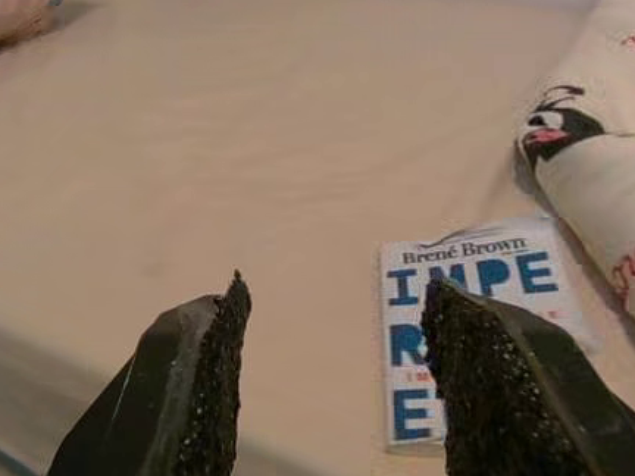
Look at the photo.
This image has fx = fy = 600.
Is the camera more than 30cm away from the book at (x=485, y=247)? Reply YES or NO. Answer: YES
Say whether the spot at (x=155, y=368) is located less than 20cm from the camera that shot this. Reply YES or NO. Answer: YES
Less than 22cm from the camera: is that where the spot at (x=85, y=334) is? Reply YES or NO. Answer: NO
